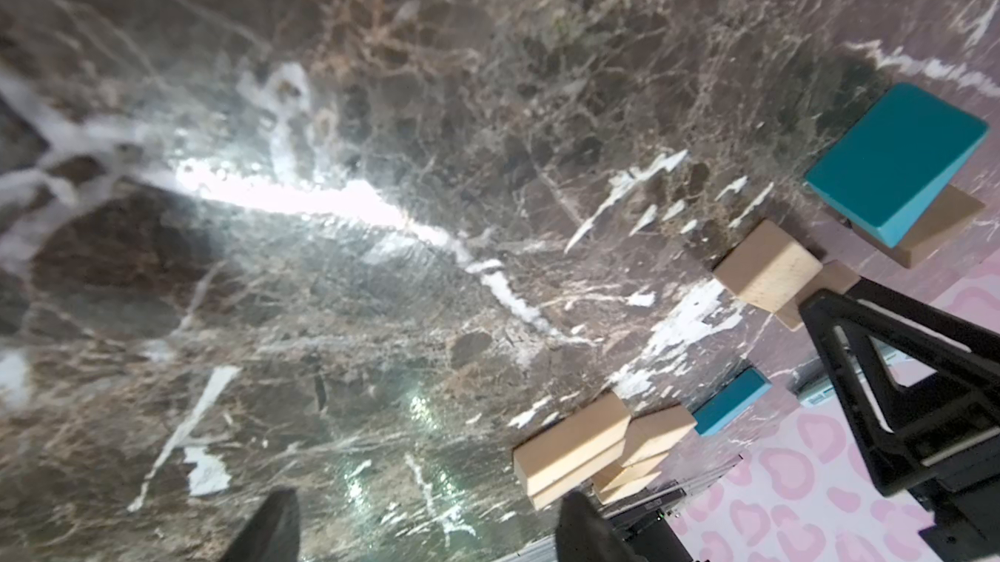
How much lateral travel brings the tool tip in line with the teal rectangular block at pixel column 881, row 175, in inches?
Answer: 6 in right
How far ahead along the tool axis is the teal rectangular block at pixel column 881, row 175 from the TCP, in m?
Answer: Approx. 0.10 m
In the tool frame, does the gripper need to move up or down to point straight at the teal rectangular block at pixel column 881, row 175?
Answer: Up
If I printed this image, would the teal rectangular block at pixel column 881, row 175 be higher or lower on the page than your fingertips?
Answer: Higher
